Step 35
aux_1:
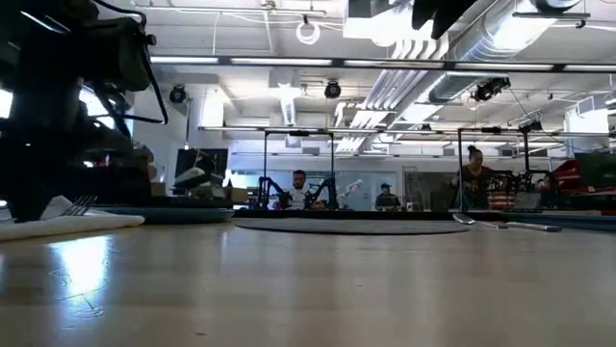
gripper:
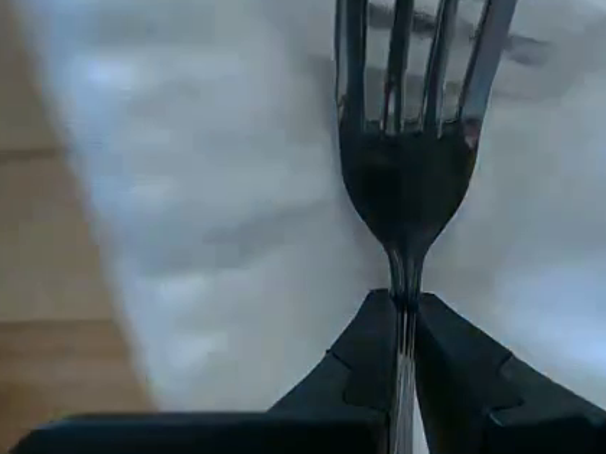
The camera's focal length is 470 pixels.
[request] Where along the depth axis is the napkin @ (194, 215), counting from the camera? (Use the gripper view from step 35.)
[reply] 11.6cm
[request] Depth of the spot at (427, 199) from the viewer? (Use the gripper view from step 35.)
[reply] 9.4cm
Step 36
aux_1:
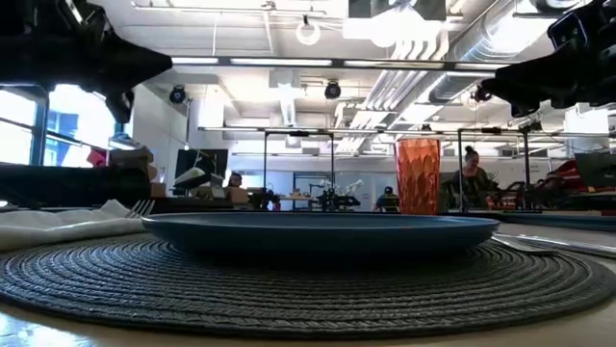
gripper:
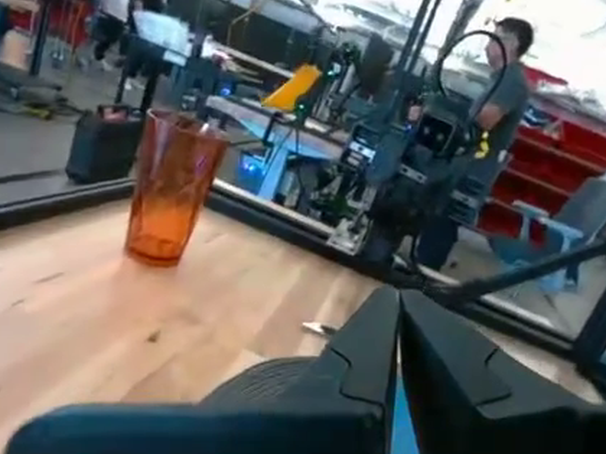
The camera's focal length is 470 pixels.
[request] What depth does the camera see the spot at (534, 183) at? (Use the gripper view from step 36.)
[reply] 324.1cm
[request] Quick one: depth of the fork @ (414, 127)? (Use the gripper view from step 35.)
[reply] 9.1cm
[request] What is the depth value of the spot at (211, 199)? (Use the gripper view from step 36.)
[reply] 81.1cm
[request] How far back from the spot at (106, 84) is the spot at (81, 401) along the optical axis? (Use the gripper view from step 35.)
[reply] 4.0cm
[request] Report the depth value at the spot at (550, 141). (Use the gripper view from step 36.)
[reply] 335.3cm
